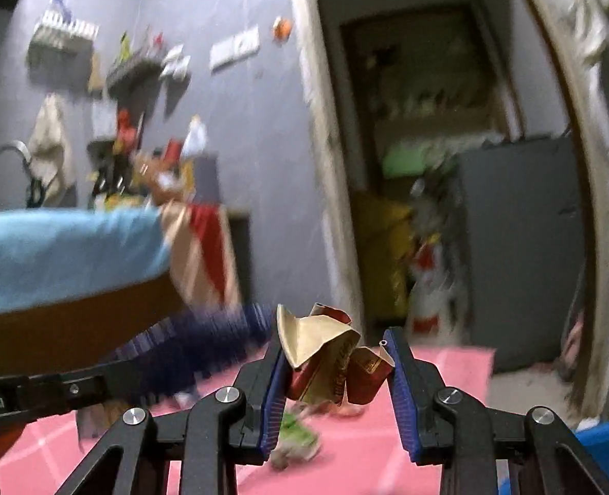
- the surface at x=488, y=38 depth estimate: 55.5 in.
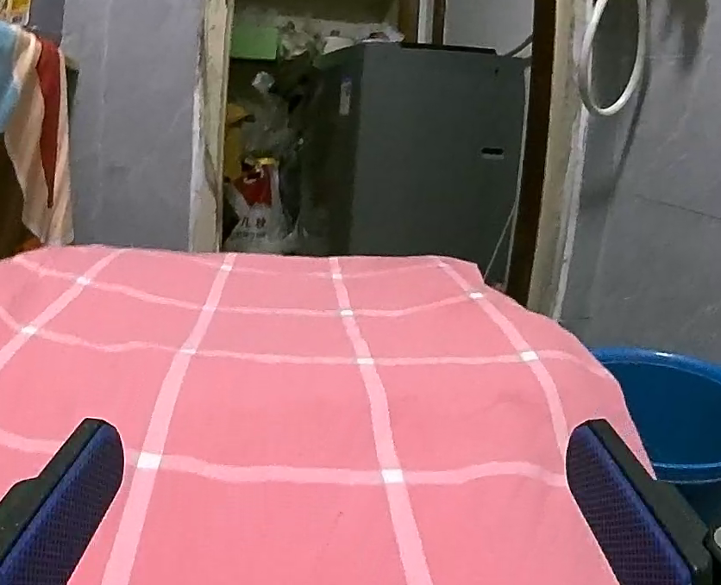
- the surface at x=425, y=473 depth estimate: 8.9 in.
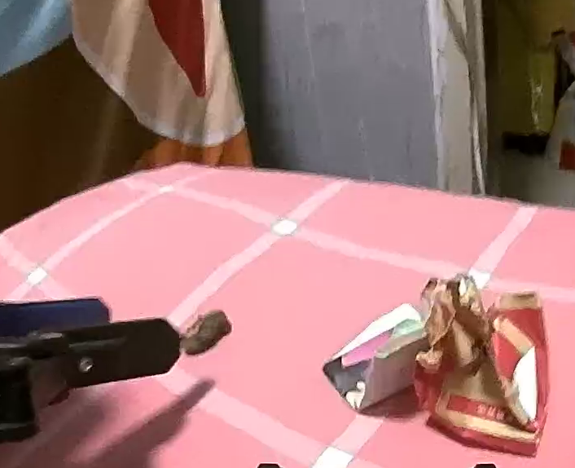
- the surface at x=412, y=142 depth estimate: 25.2 in.
